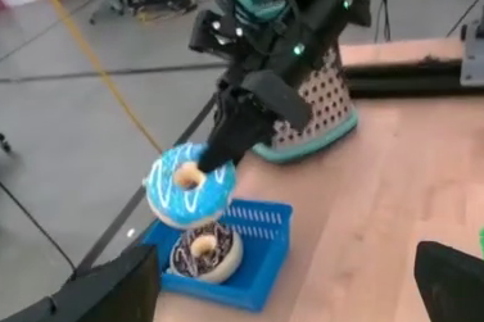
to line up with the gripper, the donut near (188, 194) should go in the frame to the right.
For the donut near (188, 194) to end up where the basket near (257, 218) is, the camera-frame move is 6.5 centimetres to the right, 2.9 centimetres down and 8.4 centimetres forward.
